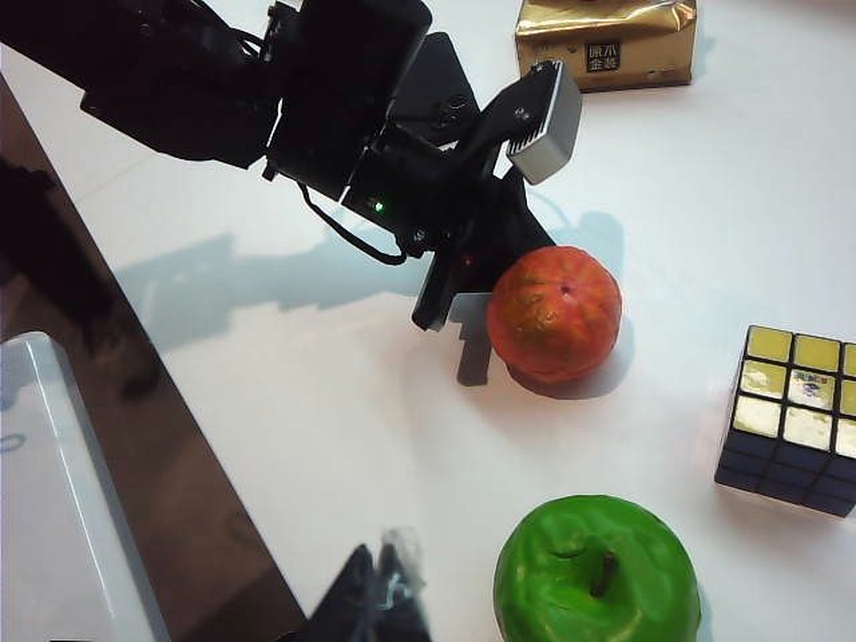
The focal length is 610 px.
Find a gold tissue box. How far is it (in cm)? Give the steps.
Pixel: (613, 43)
Edge pixels: (516, 45), (692, 45)
Apparent span = 692 − 516 = 176 px
Physical span ≈ 13.1 cm
Depth = focal length × physical span ÷ apparent span = 610 × 13.1 ÷ 176 = 45.4 cm
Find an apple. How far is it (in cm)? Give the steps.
Pixel: (593, 569)
Edge pixels: (496, 568), (692, 568)
Apparent span = 692 − 496 = 196 px
Physical span ≈ 7.3 cm
Depth = focal length × physical span ÷ apparent span = 610 × 7.3 ÷ 196 = 22.7 cm
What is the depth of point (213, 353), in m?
0.433
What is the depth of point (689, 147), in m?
0.442
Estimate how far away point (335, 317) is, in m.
0.426
